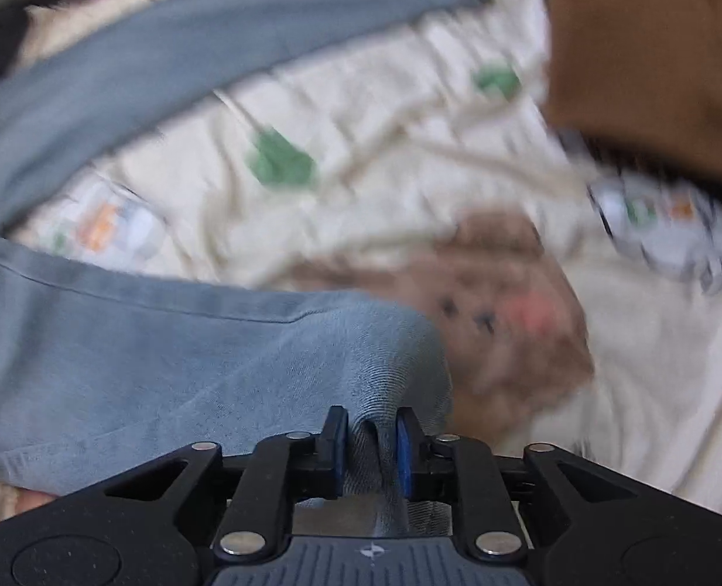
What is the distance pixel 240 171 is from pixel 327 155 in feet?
0.250

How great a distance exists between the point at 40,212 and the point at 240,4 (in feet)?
1.002

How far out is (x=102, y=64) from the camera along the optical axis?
0.366m

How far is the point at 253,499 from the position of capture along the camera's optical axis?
6.7cm

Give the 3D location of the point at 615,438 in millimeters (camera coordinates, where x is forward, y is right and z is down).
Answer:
(266, 184, 104)

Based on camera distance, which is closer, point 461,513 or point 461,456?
point 461,513

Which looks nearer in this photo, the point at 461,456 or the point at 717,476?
the point at 461,456

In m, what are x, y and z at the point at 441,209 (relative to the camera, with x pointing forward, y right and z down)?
(0.356, 0.067, -0.070)

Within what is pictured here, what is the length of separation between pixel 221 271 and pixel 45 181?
0.209 meters

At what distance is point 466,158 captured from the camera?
37.6 centimetres

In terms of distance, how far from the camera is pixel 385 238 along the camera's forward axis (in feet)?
1.118

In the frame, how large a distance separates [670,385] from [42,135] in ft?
2.012

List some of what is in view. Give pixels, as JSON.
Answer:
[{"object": "cream sheet", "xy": [660, 374]}, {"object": "brown cloth", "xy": [654, 58]}]

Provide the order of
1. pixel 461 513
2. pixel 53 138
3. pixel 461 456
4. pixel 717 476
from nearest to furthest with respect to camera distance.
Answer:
pixel 461 513, pixel 461 456, pixel 717 476, pixel 53 138

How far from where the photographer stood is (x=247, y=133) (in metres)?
0.367

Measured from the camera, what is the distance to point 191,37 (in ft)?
1.265

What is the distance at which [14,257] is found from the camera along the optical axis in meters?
0.303

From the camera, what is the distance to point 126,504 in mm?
60
